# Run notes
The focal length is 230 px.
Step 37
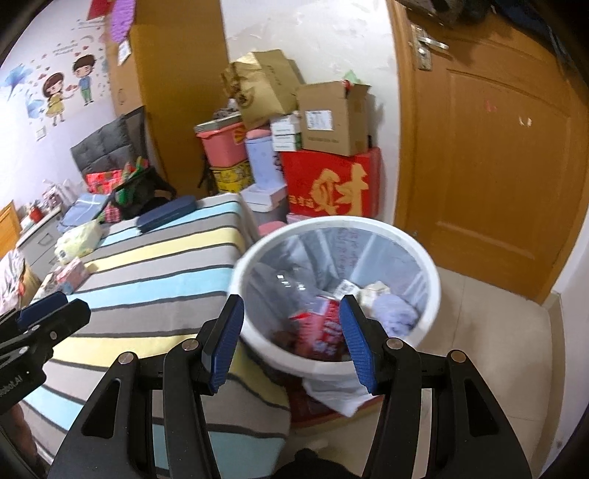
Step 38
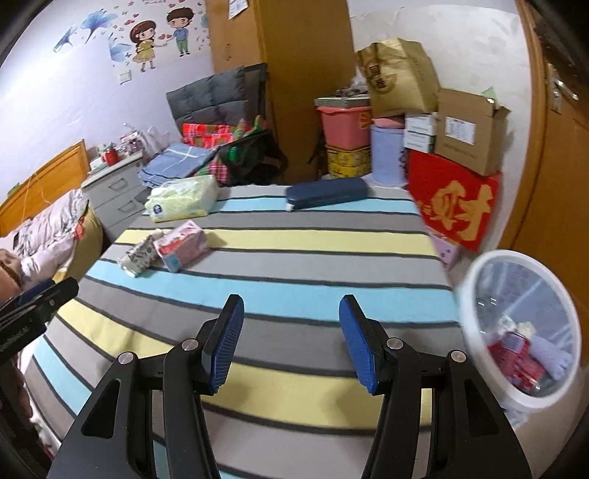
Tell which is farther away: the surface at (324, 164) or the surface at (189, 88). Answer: surface at (324, 164)
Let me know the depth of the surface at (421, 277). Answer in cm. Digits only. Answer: 22.5
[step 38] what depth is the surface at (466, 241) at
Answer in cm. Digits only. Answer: 69.3
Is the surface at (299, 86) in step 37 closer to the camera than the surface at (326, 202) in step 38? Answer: no
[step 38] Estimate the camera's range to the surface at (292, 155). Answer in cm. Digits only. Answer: 103.5
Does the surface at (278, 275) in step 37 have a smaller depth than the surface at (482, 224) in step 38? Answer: yes
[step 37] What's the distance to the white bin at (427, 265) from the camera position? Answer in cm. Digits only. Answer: 22.7
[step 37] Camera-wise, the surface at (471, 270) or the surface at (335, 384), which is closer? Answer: surface at (335, 384)
